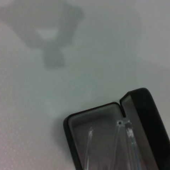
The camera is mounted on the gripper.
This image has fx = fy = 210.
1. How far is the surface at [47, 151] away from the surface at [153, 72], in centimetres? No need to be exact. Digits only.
17
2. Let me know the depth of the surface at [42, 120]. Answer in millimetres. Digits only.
207
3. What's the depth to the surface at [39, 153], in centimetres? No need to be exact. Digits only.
20
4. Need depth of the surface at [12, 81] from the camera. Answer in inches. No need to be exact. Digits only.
8
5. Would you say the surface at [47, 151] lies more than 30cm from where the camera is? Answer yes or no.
No
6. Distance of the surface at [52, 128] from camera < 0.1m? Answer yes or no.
No
